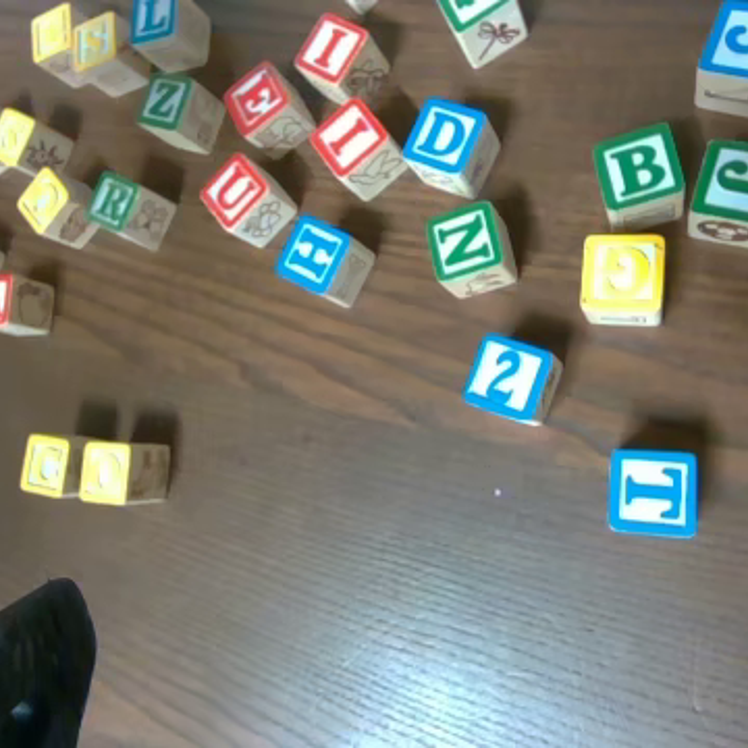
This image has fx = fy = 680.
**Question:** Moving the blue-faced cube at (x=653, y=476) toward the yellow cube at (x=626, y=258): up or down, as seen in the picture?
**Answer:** Up

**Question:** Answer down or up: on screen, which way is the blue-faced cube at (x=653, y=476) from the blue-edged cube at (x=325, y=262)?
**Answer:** Down

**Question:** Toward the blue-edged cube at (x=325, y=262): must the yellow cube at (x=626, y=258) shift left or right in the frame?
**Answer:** Left

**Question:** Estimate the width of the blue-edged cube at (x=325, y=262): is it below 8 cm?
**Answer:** Yes

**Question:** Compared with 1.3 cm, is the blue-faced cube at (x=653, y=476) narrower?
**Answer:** No

